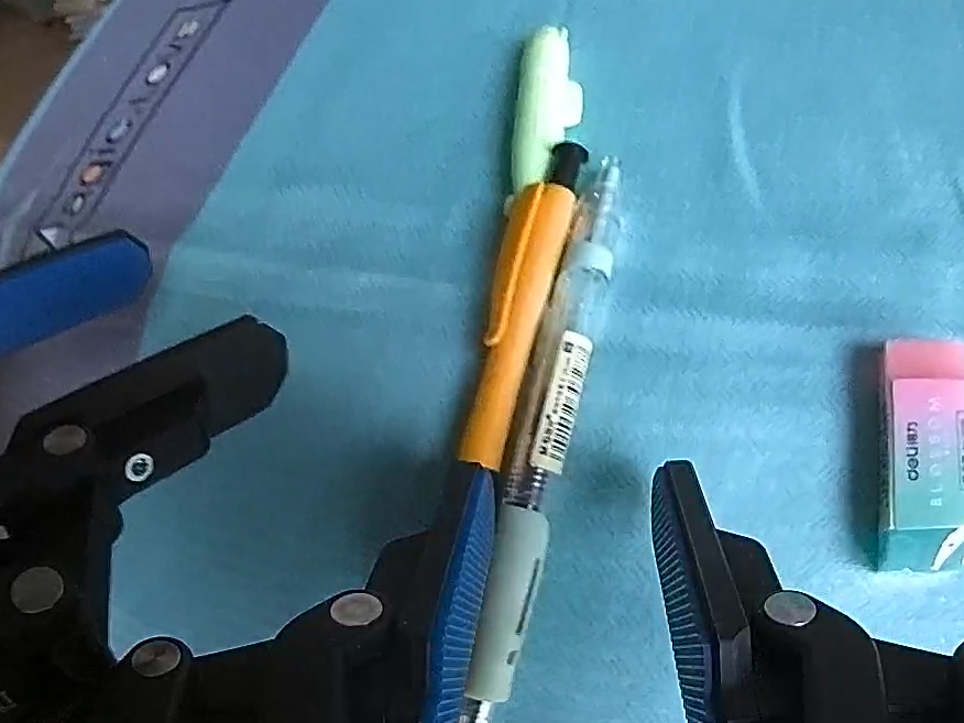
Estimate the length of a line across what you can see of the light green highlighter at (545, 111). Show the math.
Physical size ≈ 1.8 cm
Opposite edges: (514, 107), (581, 116)
Size in pixels = √((581 - 514)² + (116 - 107)²) = 68 px
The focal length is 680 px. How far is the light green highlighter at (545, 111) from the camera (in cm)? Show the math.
Distance from the camera = focal length · physical size / size in pixels = 680 · 1.8 / 68 = 18.0 cm
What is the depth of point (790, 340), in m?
0.143
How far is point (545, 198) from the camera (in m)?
0.157
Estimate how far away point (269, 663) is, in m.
0.066
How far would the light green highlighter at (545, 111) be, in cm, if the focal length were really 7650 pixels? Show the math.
Distance from the camera = focal length · physical size / size in pixels = 7650 · 1.8 / 68 = 202.5 cm
